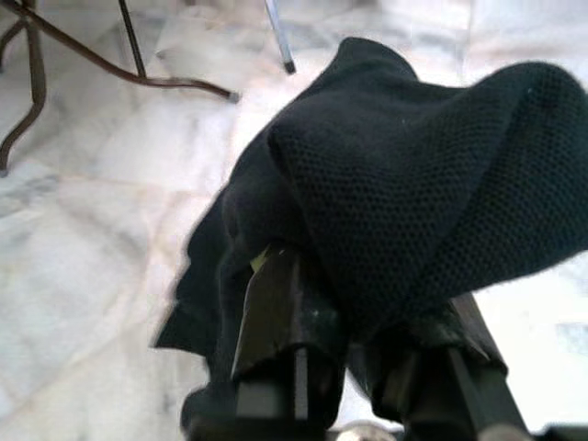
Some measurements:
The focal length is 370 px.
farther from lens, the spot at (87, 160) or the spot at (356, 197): The spot at (87, 160).
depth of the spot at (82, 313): 76 centimetres.
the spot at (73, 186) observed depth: 89 centimetres.
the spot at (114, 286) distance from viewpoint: 77 centimetres.
